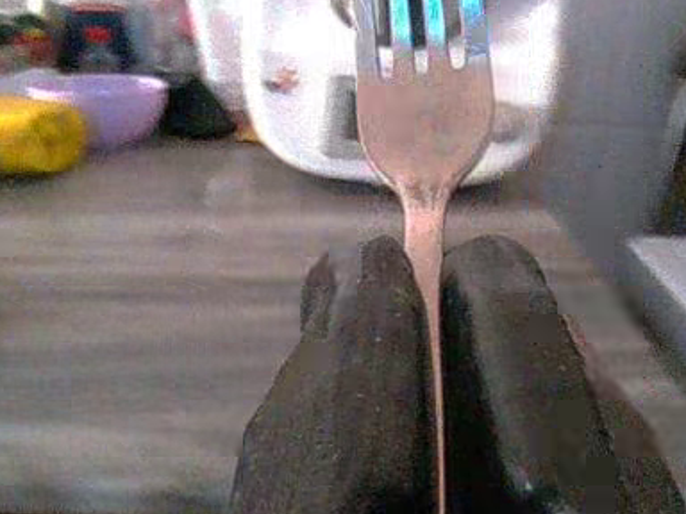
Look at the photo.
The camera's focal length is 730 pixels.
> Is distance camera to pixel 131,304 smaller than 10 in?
Nope.
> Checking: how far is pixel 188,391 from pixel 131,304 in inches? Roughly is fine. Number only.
4
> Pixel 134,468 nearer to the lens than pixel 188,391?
Yep.
